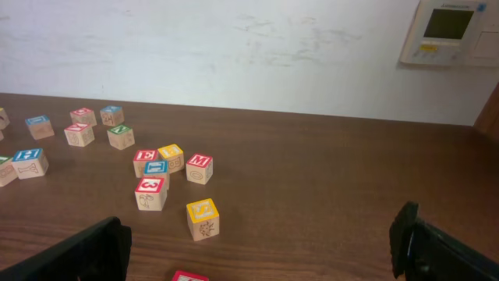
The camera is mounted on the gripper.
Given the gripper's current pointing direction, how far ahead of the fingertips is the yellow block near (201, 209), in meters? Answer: 0.159 meters
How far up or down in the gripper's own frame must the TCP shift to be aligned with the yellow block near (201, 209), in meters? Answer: down: 0.122 meters
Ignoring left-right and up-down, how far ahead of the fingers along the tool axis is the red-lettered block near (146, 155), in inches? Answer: 10.3 inches
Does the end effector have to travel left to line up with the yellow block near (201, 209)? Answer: yes
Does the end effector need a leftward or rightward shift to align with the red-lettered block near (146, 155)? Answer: left
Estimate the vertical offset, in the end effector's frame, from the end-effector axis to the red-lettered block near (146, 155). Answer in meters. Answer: down: 0.107 meters
